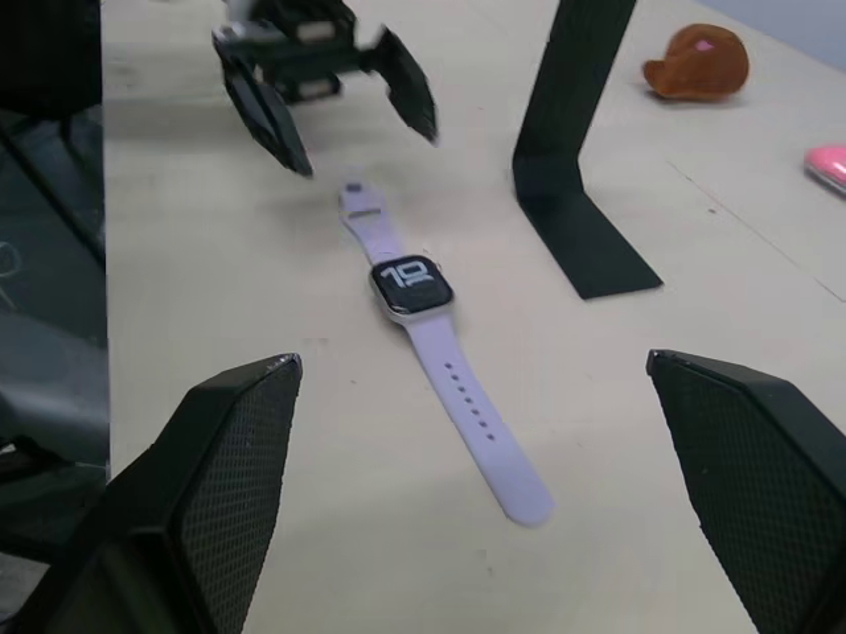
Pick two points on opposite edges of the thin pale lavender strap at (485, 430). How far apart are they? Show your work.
Actual size ≈ 10.2 cm
Opposite edges: (423, 320), (538, 523)
Apparent size = √((538 - 423)² + (523 - 320)²) = 233 px
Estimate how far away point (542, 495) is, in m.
0.195
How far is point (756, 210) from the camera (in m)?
0.361
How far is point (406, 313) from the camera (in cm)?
23.9
